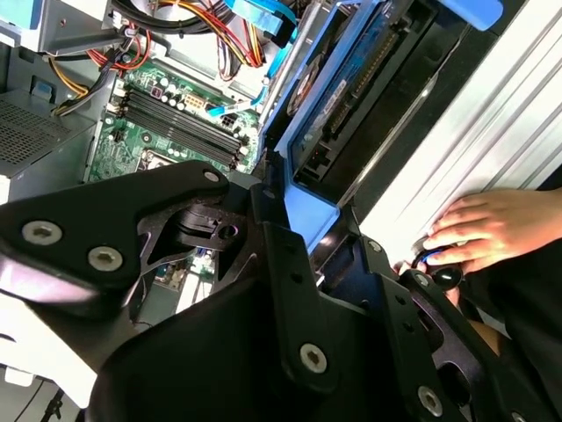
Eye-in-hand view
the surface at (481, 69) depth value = 38 cm.
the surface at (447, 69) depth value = 22 cm.
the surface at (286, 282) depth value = 8 cm.
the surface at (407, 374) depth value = 7 cm.
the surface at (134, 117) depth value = 38 cm.
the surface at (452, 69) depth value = 22 cm.
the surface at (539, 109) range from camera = 40 cm.
